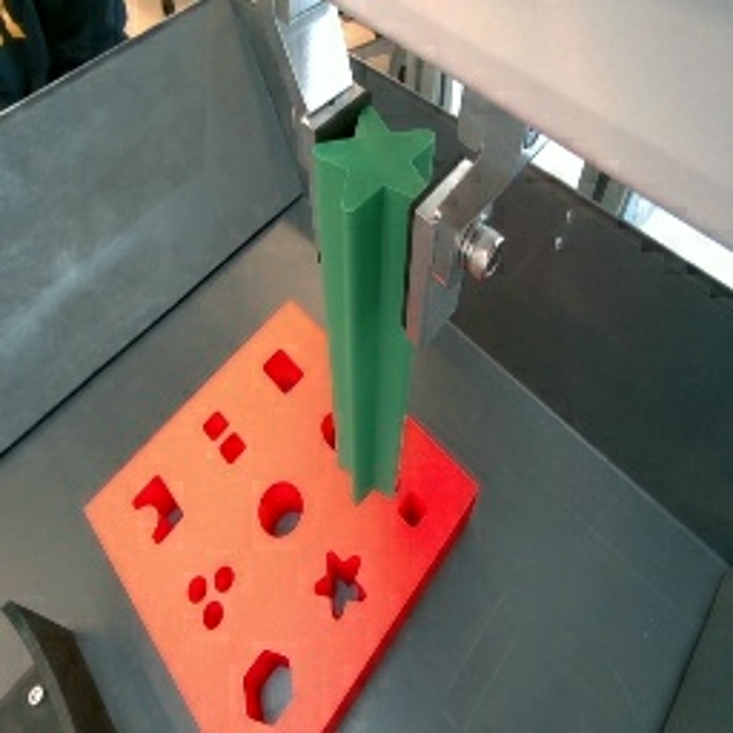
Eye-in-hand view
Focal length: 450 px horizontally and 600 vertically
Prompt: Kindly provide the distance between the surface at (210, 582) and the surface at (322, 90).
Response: 29.1 cm

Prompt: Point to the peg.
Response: (367, 316)

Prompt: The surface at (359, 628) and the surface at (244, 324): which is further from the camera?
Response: the surface at (244, 324)

